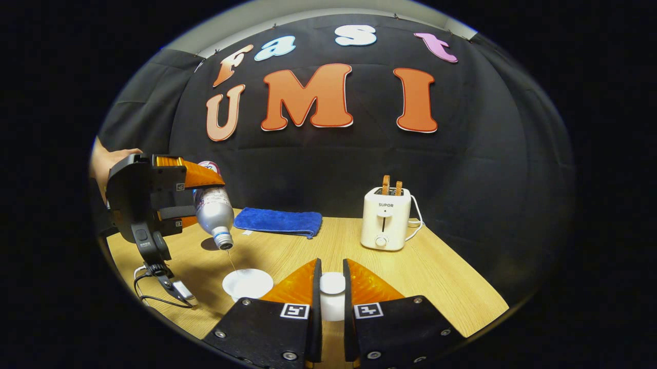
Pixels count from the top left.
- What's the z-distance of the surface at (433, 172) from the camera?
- 0.525 m
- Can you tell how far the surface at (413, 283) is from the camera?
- 0.254 m
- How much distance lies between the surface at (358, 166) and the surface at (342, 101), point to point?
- 0.285 m
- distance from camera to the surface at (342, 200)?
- 0.642 m
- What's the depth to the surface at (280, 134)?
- 0.606 m
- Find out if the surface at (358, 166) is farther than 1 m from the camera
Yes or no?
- no
